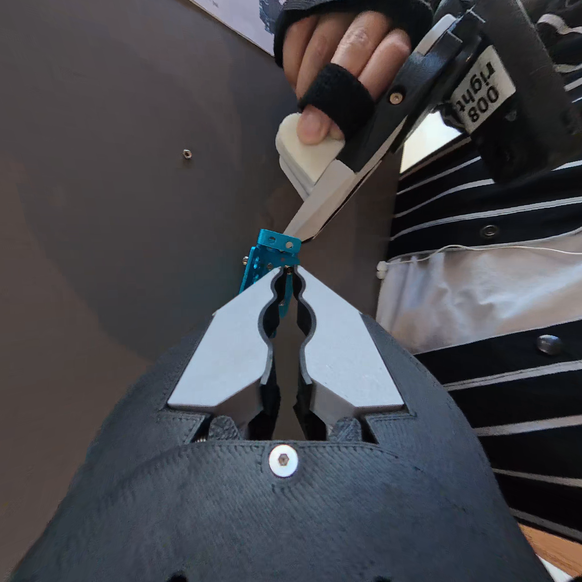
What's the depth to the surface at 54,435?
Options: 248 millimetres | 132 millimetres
132 millimetres

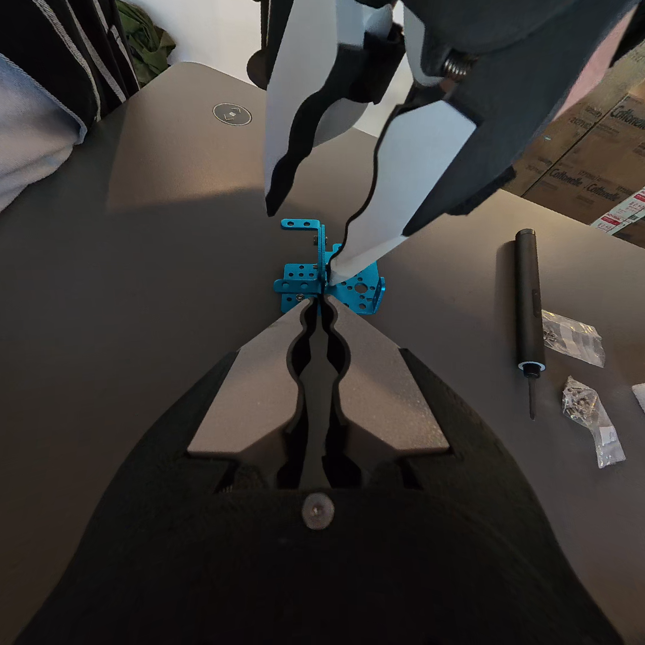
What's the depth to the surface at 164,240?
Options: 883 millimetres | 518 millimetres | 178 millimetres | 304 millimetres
178 millimetres

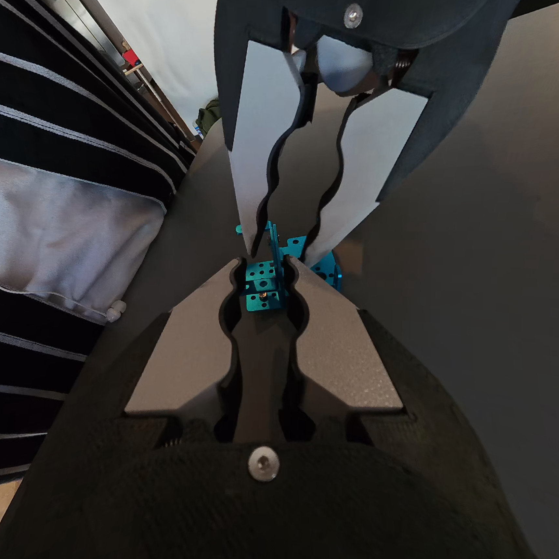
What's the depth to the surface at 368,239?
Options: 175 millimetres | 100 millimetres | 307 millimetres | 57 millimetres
175 millimetres

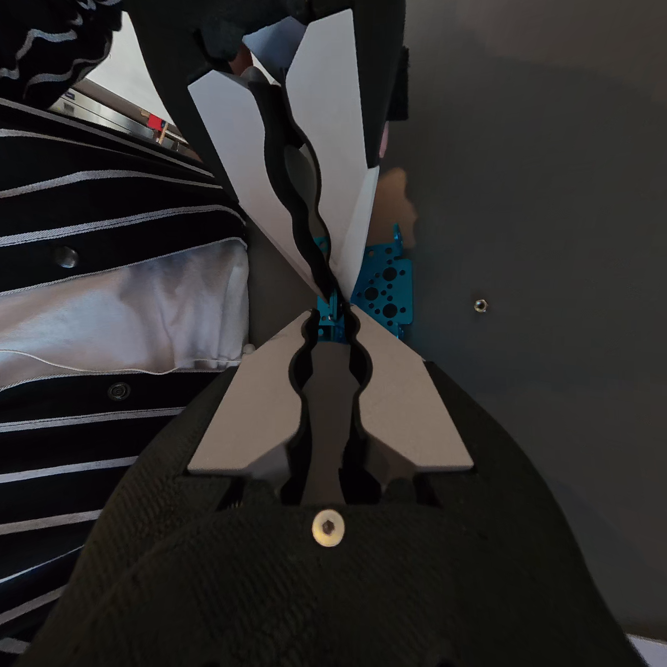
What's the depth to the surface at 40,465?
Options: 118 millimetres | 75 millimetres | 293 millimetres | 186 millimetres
186 millimetres

